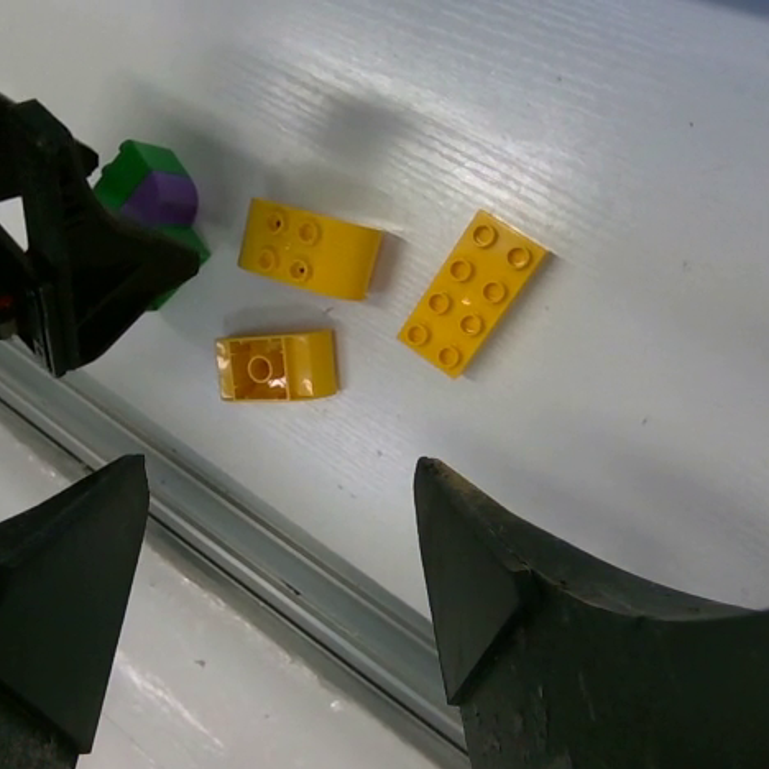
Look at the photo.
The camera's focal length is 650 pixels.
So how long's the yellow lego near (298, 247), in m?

roughly 0.058 m

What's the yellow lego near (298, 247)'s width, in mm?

roughly 30 mm

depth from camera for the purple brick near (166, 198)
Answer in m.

roughly 0.312 m

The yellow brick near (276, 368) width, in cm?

roughly 3.1 cm

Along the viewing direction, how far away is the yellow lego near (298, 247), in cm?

roughly 27.2 cm

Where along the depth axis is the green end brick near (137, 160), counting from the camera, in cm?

roughly 30.9 cm

